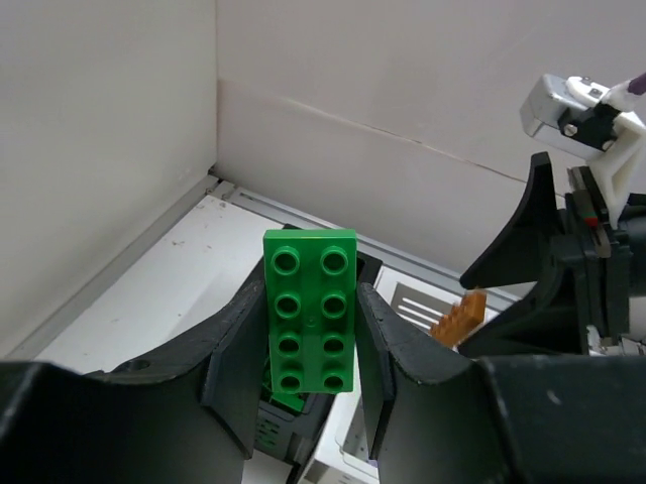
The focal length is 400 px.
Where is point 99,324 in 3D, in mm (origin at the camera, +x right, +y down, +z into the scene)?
(-250, 85, 432)

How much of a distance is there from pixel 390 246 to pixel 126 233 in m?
0.385

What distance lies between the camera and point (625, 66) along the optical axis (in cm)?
41.0

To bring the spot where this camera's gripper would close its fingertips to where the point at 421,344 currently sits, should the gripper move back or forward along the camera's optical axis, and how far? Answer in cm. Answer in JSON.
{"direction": "back", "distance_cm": 6.3}

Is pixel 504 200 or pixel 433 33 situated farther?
pixel 504 200

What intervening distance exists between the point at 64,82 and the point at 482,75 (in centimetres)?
43.6

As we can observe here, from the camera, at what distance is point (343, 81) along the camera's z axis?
1.706ft

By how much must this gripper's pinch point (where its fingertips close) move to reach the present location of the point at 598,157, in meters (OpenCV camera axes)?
(0.140, -0.060, 0.043)

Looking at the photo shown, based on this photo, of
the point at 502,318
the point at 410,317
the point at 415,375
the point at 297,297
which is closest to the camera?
the point at 415,375

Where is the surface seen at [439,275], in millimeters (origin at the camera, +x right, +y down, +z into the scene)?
(175, 43, 607)

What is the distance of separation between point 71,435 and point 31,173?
406mm

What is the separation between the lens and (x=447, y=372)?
0.068m

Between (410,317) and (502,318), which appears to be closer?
(502,318)

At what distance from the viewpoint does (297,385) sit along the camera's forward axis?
0.149 m

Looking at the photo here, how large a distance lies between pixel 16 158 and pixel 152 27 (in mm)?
202

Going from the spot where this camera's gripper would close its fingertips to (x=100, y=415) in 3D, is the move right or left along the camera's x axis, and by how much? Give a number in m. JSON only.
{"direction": "left", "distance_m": 0.020}

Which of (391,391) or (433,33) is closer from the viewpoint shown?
(391,391)

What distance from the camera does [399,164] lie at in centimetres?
56.5

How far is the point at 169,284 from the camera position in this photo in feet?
1.589

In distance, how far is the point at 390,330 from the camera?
95 millimetres

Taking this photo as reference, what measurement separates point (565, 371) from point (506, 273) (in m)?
0.297

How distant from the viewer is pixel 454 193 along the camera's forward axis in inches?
22.12

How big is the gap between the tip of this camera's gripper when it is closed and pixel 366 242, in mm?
486

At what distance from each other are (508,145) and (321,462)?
1.414 ft

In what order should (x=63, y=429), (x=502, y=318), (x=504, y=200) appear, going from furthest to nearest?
1. (x=504, y=200)
2. (x=502, y=318)
3. (x=63, y=429)

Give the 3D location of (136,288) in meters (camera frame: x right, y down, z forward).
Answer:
(-0.227, 0.050, 0.471)

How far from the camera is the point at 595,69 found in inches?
16.52
